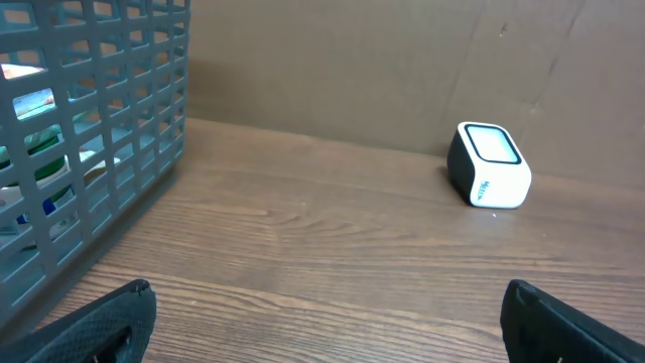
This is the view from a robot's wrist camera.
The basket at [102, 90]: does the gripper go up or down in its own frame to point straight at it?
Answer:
Go up.
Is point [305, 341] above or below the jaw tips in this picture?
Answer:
In the picture, point [305, 341] is below the jaw tips.
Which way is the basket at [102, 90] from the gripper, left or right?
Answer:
I'm going with left.
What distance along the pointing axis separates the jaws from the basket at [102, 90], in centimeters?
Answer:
17.2 cm more.
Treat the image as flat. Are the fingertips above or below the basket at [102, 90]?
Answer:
In the image, the fingertips are below the basket at [102, 90].
